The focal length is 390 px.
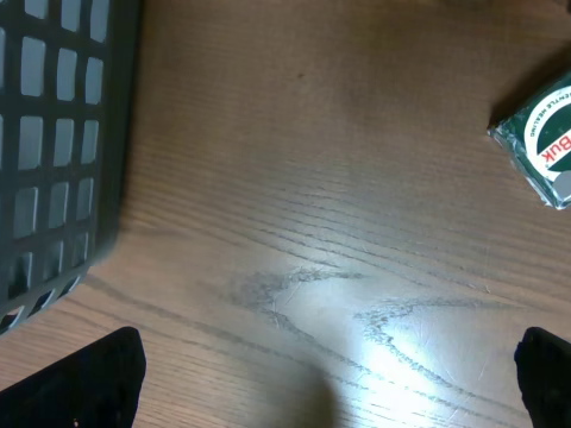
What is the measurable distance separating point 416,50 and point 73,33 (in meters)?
0.196

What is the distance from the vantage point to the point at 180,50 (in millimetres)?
281

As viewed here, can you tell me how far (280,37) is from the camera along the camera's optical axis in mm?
260

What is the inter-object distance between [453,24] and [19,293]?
29.1cm

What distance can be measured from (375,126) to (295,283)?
0.414ft

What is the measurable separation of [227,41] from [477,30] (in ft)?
0.536

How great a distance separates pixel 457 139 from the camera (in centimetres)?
23.9

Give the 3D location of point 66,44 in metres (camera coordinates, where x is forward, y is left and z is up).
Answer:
(0.211, 0.113, 0.088)

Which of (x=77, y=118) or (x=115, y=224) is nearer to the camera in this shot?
(x=77, y=118)

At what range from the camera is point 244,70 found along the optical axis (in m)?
0.270

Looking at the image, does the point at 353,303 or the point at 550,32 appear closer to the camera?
the point at 550,32

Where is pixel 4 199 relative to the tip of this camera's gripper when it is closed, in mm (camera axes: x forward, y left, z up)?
(100, 141, 41)

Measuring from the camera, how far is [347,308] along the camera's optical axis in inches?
10.98

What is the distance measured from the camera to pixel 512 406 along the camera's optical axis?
0.844 ft

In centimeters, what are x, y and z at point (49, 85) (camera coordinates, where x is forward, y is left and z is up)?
(20.6, 11.8, 6.5)

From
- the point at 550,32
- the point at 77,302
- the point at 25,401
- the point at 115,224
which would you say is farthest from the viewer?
the point at 77,302

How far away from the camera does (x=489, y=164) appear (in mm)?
236

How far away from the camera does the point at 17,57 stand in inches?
7.25

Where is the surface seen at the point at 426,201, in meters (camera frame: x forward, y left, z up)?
(0.251, -0.095, 0.008)

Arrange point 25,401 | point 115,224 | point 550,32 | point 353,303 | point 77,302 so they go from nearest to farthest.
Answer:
point 25,401
point 550,32
point 353,303
point 115,224
point 77,302

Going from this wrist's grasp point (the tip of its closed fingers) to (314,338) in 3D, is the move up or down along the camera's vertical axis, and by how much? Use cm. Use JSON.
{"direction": "down", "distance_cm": 6.0}

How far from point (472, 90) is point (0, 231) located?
10.57 inches

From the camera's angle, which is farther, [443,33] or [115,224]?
[115,224]

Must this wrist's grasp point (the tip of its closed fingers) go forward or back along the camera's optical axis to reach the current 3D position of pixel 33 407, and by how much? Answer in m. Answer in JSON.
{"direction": "back", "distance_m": 0.028}

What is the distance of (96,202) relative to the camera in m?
0.276

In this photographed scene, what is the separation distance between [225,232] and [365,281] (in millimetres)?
110

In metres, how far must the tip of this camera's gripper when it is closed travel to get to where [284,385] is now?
0.233
